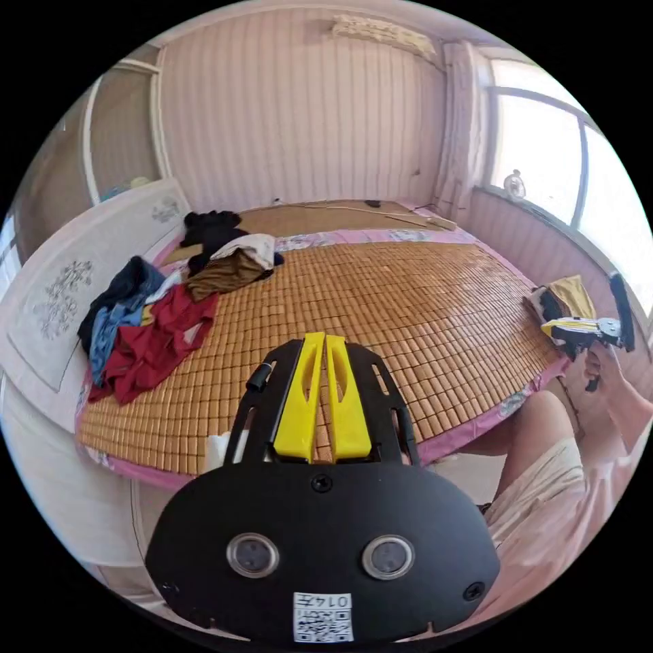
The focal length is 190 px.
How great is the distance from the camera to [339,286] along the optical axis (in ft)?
1.983

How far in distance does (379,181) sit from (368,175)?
13.4 centimetres

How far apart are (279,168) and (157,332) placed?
156.1 centimetres

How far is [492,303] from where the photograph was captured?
1.823 feet

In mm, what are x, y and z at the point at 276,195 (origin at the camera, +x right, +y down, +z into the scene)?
(-454, -1203, 1384)

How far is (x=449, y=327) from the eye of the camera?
476 millimetres

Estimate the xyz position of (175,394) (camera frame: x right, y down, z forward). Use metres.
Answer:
(-0.359, 0.143, 0.352)

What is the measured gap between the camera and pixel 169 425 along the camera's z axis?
11.87 inches

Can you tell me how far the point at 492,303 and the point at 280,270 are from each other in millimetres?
811

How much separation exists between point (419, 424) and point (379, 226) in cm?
106.4

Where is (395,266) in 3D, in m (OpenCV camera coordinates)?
(0.261, -0.261, 0.693)

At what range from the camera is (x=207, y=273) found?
0.593m

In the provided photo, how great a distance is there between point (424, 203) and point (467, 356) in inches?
79.09

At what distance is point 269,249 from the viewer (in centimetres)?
64.8

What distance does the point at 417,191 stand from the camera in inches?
59.85

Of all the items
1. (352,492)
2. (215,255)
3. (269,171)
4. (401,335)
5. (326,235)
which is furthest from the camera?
(269,171)

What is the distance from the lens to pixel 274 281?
62.3 cm

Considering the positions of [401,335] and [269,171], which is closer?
[401,335]

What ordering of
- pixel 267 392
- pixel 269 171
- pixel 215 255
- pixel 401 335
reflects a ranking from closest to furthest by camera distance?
pixel 267 392
pixel 401 335
pixel 215 255
pixel 269 171

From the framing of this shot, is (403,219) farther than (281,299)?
Yes

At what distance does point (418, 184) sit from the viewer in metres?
1.465

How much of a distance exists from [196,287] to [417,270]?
832mm

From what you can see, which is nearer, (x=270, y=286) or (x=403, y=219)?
(x=270, y=286)
